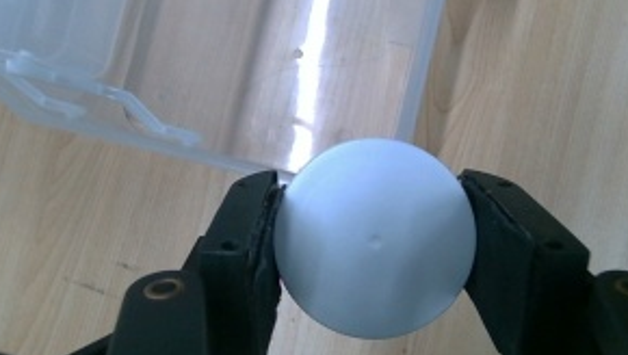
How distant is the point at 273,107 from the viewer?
292 millimetres

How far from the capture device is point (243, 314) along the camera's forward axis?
74 mm

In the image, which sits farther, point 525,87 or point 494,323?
point 525,87

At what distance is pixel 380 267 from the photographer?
88mm

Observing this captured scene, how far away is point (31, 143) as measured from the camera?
0.31 metres

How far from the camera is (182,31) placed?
302 millimetres

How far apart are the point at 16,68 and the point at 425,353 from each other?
9.74 inches

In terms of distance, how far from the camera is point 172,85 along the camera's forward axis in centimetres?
30.2

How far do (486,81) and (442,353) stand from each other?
16.3 centimetres

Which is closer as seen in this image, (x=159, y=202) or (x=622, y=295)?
(x=622, y=295)

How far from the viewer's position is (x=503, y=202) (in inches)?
3.32

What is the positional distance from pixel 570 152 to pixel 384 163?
224 mm

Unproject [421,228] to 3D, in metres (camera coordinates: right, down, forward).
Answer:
(0.020, 0.010, 0.088)

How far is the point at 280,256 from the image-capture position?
0.09 m

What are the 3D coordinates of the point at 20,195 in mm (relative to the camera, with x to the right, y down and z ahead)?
(-195, 12, 311)

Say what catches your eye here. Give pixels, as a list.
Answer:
- clear plastic box (59, 20)

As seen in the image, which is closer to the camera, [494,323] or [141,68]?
[494,323]

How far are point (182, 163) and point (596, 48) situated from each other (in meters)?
0.26
